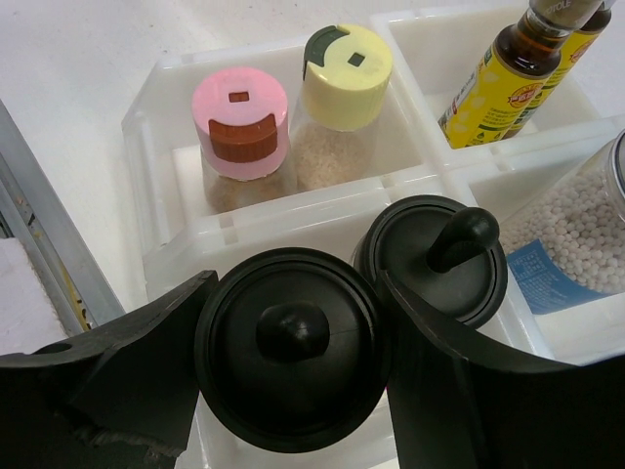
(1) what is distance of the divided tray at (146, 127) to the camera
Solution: approx. 24.8 cm
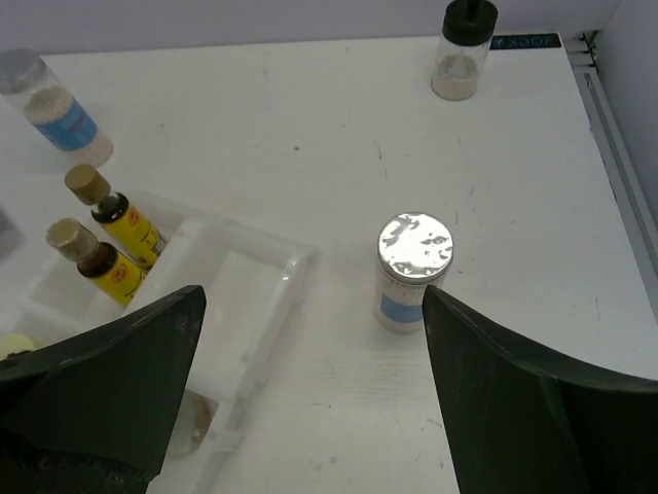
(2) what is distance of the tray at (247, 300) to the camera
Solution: approx. 45.2 cm
